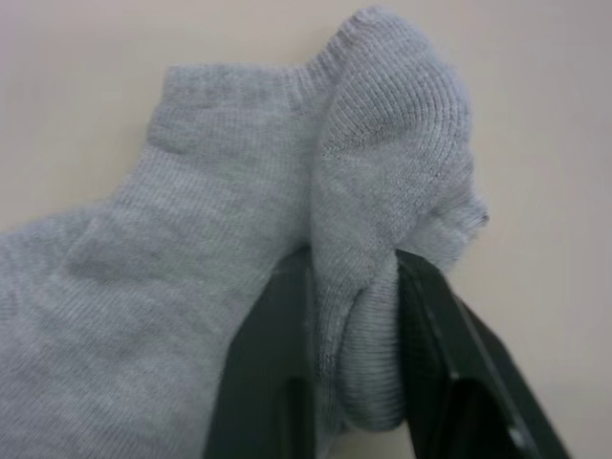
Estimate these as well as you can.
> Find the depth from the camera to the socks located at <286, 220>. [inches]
3.7 inches
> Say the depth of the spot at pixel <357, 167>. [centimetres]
8.3 centimetres
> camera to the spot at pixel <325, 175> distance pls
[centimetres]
8.5 centimetres
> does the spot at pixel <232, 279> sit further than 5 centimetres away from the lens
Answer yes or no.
Yes
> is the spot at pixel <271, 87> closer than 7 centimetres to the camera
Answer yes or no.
No
